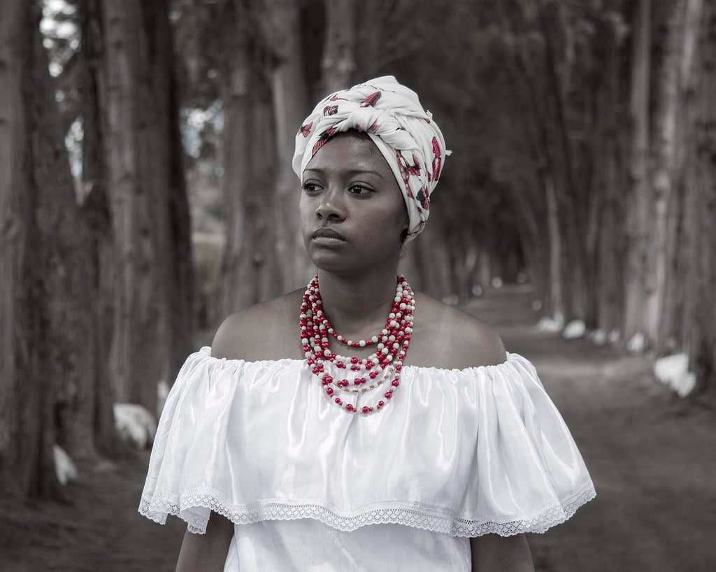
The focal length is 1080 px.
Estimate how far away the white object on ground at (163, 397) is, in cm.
992.6
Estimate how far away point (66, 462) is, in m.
7.25
